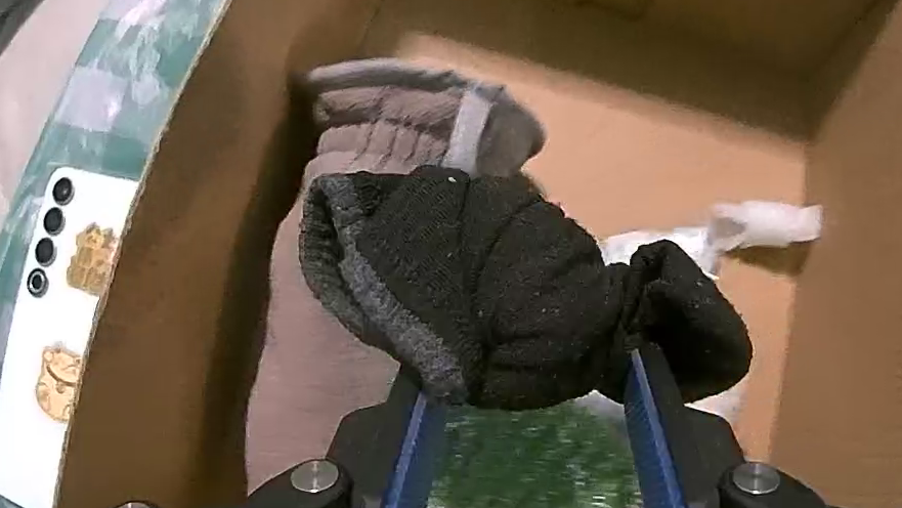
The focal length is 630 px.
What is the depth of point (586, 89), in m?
0.280
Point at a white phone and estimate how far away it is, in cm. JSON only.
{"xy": [65, 270], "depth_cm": 22.0}
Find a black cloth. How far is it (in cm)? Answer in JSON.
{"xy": [463, 274], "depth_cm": 10.5}
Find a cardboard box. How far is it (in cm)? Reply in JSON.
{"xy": [707, 30], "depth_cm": 28.1}
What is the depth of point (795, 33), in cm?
26.2
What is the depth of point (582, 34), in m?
0.288
